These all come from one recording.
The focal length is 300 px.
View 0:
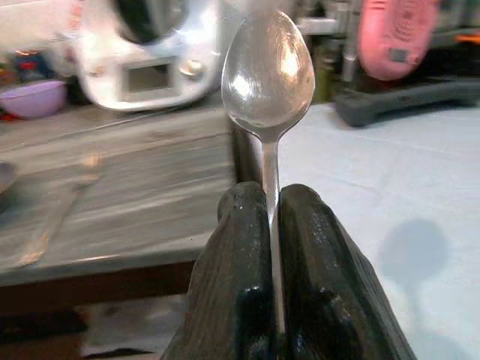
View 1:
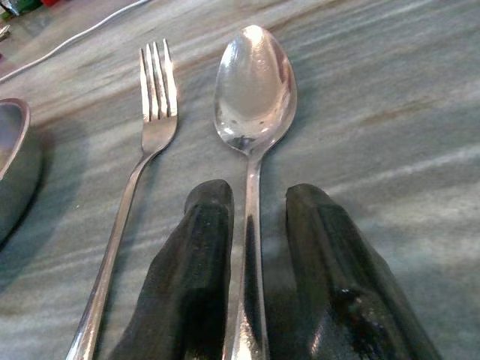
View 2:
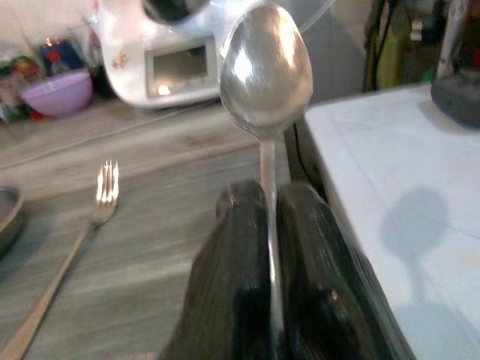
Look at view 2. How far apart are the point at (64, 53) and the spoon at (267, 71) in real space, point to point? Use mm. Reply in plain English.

Around 741 millimetres.

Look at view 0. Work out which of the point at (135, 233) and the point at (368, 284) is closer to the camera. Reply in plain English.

Pretty sure it's the point at (368, 284).

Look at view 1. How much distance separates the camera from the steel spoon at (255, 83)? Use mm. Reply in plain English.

133 millimetres from the camera.

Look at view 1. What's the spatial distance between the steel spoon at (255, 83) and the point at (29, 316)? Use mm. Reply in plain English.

134 millimetres or so.

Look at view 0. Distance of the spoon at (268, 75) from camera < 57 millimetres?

no

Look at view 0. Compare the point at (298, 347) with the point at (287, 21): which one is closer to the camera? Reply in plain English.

the point at (298, 347)

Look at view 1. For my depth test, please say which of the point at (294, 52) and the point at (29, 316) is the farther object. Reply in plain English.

I'd go with the point at (294, 52).

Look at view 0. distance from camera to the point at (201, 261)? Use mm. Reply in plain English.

Its depth is about 67 millimetres.

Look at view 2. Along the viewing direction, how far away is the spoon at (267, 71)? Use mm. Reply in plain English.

I'd estimate 125 millimetres.

